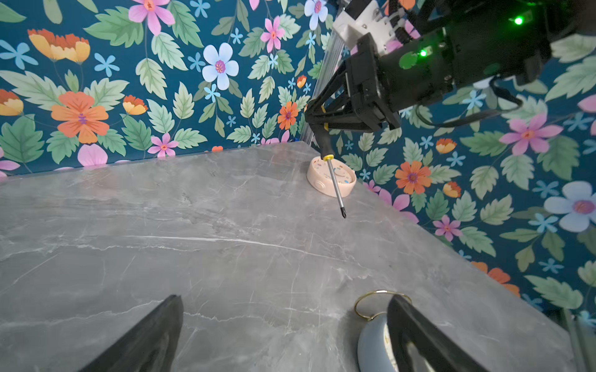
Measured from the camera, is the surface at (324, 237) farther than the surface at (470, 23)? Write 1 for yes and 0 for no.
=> 1
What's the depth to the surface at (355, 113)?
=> 225 mm
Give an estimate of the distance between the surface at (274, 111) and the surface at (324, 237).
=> 390 mm
